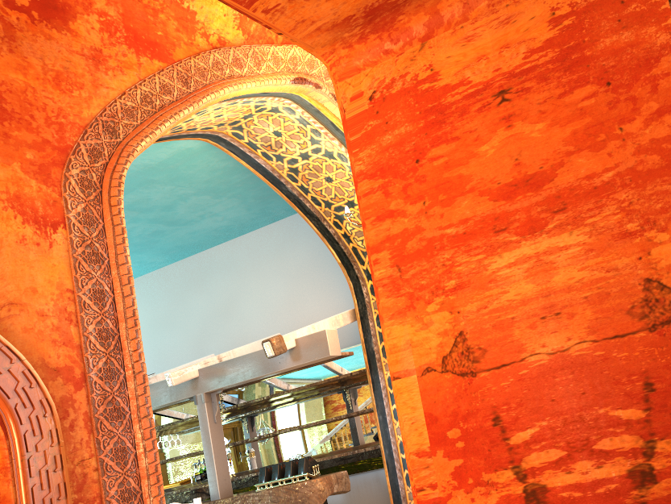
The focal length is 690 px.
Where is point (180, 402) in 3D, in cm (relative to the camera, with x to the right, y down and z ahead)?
(-162, 166, 809)

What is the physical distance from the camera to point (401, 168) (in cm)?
219

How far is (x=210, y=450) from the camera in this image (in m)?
7.46

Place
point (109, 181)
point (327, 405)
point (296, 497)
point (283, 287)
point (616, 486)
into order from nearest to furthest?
point (616, 486), point (109, 181), point (296, 497), point (327, 405), point (283, 287)

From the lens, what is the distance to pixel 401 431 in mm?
2093

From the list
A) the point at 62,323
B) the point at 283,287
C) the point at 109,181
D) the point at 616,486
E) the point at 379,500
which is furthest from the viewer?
the point at 283,287

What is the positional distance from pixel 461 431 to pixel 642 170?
90cm

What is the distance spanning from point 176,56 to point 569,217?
12.4 feet

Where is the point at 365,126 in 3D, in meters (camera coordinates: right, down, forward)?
(0.09, -0.40, 2.29)

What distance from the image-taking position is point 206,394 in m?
7.61

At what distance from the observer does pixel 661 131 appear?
169cm

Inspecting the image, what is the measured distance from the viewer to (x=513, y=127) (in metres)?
1.96

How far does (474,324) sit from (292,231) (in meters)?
7.26

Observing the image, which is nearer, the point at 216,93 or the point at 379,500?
the point at 216,93

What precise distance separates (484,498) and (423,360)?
452mm

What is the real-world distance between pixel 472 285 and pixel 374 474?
6498mm

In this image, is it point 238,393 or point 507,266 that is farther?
point 238,393

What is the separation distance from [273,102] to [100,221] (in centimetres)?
240

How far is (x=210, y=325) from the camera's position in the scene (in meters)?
9.84

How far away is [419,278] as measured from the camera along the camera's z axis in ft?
6.90

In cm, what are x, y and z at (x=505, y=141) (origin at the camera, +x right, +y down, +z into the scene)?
(48, -32, 197)

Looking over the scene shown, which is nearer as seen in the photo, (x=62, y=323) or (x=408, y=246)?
(x=408, y=246)

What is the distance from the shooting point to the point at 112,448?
3754 millimetres
